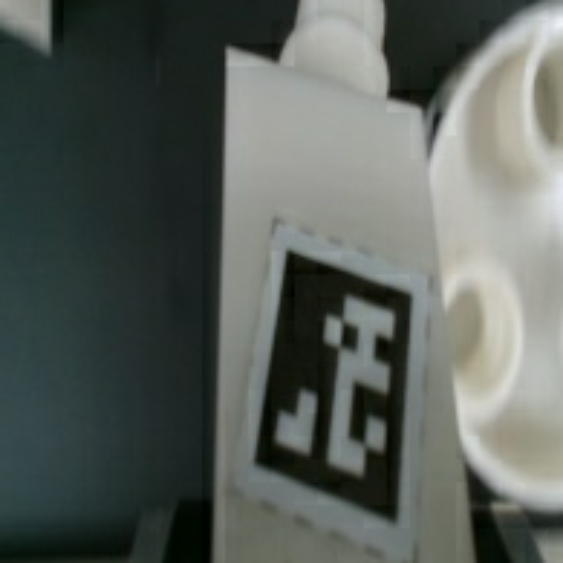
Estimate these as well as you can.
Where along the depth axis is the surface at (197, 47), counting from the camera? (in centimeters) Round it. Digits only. 18
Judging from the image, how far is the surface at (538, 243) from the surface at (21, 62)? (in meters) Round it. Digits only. 0.21
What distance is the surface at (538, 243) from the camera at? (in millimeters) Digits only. 178
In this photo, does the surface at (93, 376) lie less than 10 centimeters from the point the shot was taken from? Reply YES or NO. NO.
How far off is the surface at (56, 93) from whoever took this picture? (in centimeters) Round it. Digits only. 18
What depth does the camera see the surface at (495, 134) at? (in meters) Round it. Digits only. 0.18
